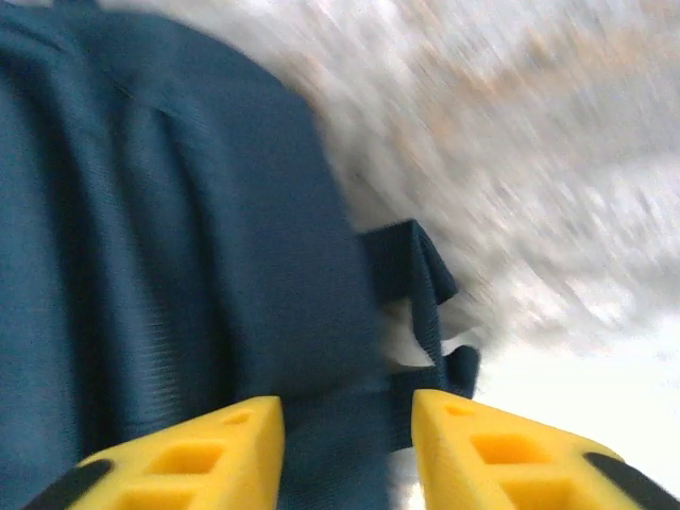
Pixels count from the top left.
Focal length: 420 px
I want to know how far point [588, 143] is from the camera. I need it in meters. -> 0.115 m
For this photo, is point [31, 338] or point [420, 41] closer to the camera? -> point [31, 338]
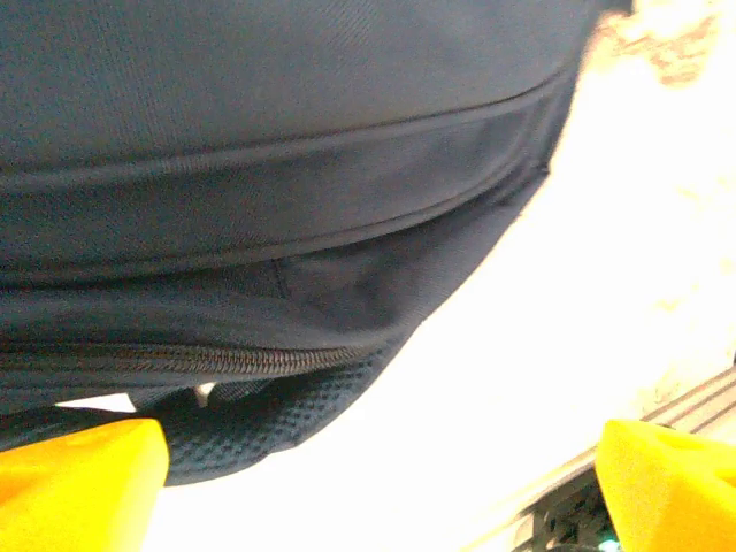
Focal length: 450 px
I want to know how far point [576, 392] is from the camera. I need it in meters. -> 0.341 m
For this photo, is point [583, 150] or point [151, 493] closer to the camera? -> point [151, 493]
